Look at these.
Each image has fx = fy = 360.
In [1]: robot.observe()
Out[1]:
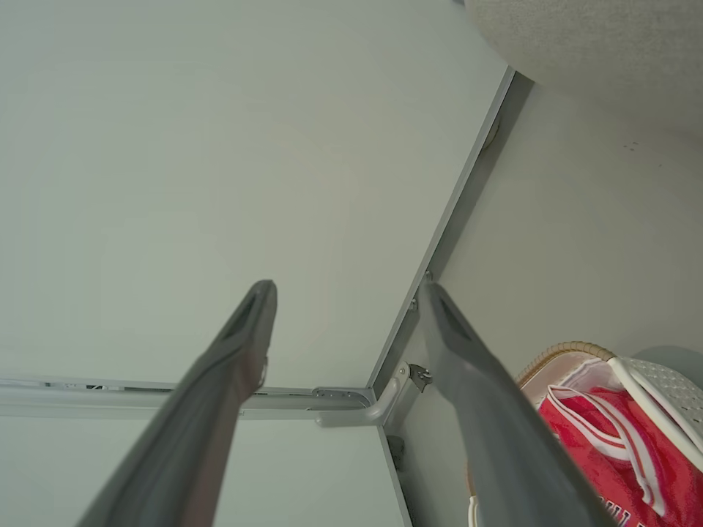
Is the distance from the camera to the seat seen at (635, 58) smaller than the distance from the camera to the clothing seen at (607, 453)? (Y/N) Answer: Y.
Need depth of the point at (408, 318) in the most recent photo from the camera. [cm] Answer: 101.2 cm.
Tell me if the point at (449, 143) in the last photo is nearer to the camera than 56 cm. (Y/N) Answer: N.
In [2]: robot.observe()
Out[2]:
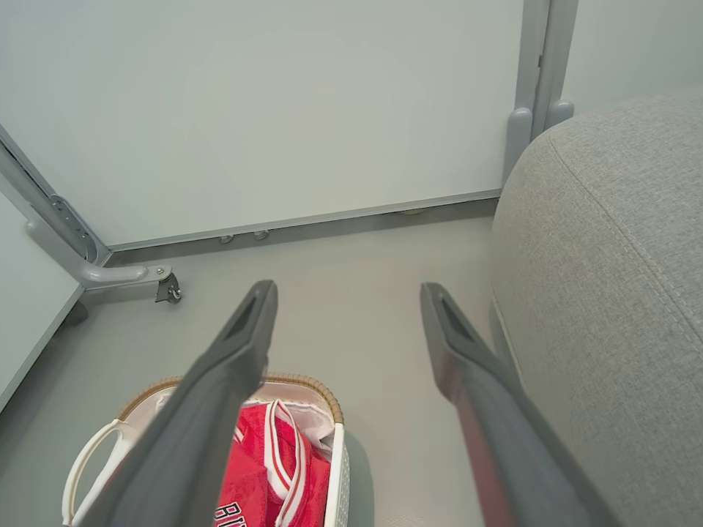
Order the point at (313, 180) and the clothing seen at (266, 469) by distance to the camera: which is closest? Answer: The clothing seen at (266, 469).
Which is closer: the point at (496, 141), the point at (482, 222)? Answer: The point at (496, 141).
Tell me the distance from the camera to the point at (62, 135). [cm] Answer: 66.2 cm.
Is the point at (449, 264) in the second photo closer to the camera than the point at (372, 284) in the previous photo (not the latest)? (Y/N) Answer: Y.
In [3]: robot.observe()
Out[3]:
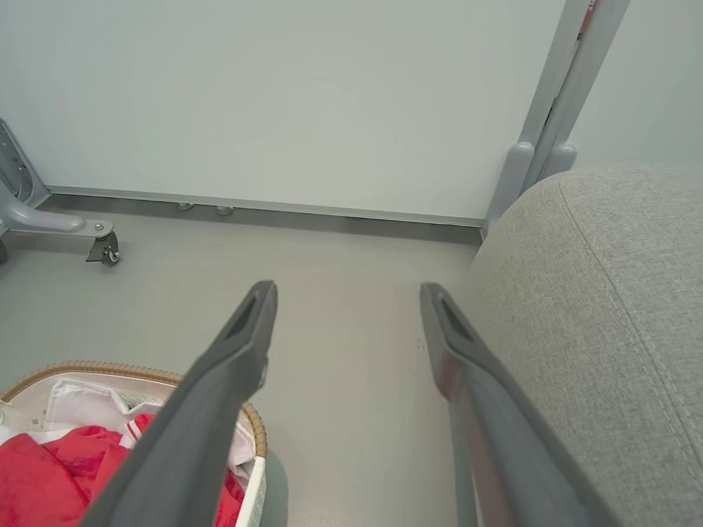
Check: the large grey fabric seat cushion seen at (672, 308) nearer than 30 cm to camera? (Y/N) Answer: Y.
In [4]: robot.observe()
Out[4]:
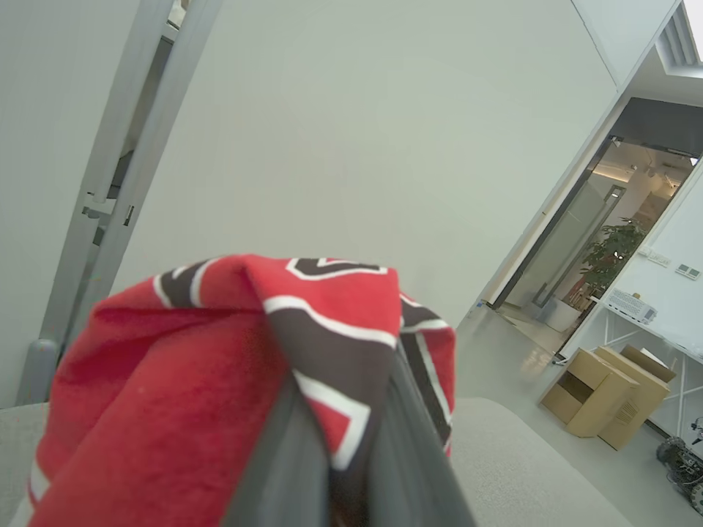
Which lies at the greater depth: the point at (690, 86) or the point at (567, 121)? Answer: The point at (690, 86).
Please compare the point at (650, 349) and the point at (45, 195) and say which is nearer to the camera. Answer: The point at (45, 195).
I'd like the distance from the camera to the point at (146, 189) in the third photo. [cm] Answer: 72.2 cm.
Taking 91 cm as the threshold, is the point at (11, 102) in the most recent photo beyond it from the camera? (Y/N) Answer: N.
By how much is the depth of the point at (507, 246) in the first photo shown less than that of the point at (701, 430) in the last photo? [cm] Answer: 174.2 cm.
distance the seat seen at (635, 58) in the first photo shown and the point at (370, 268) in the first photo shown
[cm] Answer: 64.5 cm.
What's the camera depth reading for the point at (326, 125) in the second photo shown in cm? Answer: 64.6 cm.
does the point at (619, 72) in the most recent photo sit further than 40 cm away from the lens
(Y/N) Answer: Y.
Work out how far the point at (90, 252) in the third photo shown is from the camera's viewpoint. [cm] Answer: 64.6 cm.
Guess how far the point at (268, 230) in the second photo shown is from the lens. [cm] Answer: 90.4 cm.
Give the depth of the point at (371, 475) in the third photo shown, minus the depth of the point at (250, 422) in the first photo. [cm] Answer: -39.5 cm.
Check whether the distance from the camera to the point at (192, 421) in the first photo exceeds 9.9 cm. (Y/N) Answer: N.
